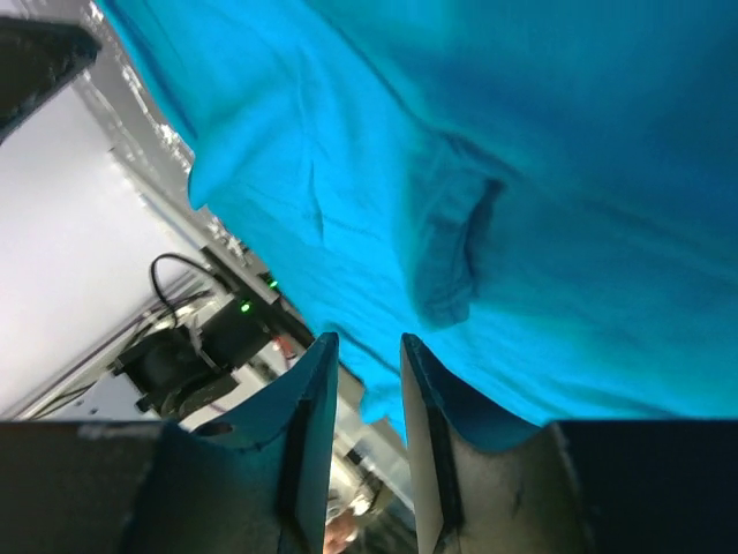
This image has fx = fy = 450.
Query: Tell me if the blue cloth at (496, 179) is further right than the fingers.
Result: Yes.
